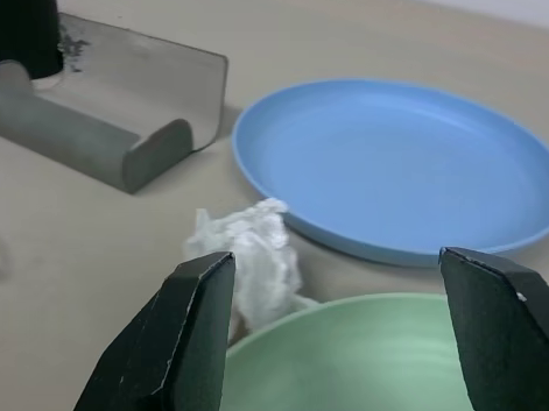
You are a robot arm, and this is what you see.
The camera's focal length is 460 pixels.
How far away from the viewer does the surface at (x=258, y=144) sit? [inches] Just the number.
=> 10.9
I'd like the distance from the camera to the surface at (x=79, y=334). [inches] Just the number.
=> 7.1
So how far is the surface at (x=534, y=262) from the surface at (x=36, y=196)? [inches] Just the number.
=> 10.2
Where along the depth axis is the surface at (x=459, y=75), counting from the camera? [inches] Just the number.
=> 16.5
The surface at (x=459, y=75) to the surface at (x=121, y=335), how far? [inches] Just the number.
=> 16.7
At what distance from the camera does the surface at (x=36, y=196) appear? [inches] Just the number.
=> 9.7
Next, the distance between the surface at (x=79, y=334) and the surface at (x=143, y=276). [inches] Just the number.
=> 1.4
